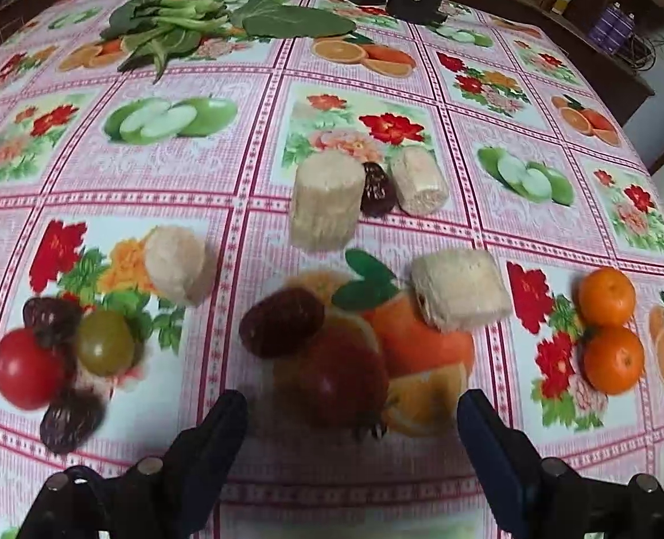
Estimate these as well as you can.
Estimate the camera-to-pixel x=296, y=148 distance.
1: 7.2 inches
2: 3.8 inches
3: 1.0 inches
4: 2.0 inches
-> 1
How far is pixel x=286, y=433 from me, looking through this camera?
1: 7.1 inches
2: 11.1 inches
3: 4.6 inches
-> 3
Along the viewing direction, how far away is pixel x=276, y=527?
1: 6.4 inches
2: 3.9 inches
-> 2
